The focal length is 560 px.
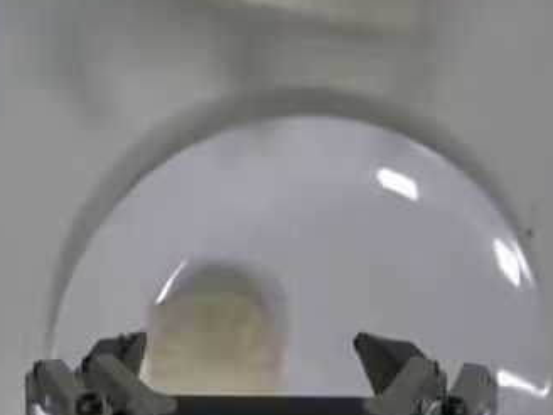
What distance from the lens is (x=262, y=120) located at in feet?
1.17

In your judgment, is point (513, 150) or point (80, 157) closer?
point (80, 157)

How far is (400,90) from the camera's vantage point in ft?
1.24

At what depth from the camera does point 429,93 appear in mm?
381

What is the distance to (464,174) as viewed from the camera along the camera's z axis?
1.251ft

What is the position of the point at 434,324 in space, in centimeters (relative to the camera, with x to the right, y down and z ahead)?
(10.3, 7.7, 37.8)

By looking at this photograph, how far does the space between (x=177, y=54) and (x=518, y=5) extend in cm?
23.3

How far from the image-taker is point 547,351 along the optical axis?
0.40m

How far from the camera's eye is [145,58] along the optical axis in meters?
0.34

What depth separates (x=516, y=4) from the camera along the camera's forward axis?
1.294 feet

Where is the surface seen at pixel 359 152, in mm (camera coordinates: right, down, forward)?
(52, -35, 365)

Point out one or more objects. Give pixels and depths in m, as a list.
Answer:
- bun (213, 328): 0.346 m

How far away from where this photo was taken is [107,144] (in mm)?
338

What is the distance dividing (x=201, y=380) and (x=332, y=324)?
9.1cm

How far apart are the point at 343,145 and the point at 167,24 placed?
134 millimetres

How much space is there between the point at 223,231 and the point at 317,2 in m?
0.16
